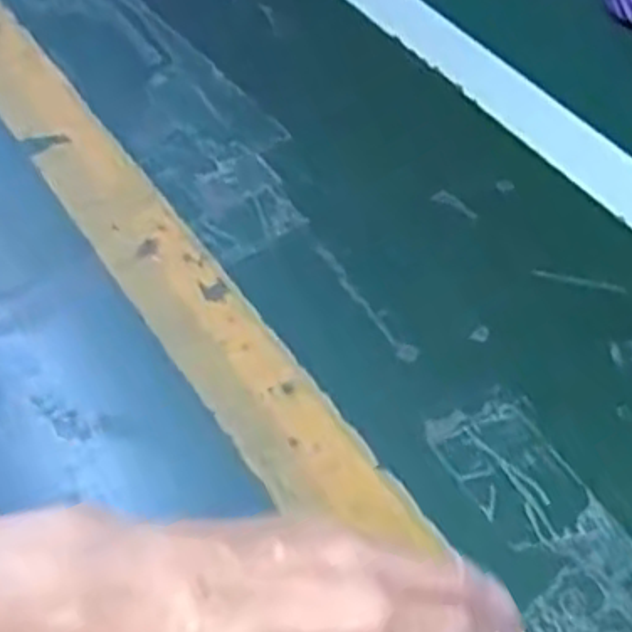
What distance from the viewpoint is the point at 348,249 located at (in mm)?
552

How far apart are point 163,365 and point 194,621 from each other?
8.67 inches

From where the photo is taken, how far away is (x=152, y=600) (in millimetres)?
296

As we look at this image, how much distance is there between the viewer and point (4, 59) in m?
0.74

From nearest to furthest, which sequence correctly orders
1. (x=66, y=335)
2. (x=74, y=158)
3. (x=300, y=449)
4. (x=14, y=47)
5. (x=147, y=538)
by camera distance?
1. (x=147, y=538)
2. (x=300, y=449)
3. (x=66, y=335)
4. (x=74, y=158)
5. (x=14, y=47)

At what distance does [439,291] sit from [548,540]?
0.16m

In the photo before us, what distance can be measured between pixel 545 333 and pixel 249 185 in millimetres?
207

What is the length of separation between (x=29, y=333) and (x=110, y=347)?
0.05 meters

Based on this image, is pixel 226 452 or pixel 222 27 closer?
pixel 226 452

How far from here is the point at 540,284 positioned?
50.8cm

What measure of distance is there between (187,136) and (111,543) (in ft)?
1.26

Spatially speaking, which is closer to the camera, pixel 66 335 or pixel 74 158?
pixel 66 335

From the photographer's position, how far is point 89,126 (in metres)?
0.66

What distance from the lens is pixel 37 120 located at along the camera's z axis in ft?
2.18

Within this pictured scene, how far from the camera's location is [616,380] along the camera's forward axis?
1.533 ft

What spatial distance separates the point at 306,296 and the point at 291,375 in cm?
6.6

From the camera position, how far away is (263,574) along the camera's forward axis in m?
0.31

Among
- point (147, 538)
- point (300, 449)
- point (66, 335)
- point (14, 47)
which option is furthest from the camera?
point (14, 47)

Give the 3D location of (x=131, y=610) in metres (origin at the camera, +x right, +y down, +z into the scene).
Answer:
(-0.052, 0.085, 0.294)

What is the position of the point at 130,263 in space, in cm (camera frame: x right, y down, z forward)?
(-10.0, -2.9, 55.8)

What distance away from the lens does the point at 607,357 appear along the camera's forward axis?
1.558 ft

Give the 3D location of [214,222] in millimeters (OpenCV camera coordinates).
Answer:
(-57, -53, 581)

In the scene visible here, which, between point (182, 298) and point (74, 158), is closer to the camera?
point (182, 298)
